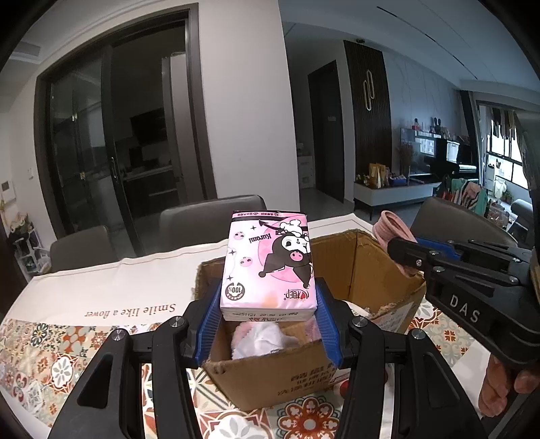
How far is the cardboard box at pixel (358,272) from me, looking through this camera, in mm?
about 302mm
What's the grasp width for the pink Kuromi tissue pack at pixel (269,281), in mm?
about 49mm
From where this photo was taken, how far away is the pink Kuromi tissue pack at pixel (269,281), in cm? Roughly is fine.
about 11cm
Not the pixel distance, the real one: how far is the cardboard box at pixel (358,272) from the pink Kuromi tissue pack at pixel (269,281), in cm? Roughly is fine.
about 24cm
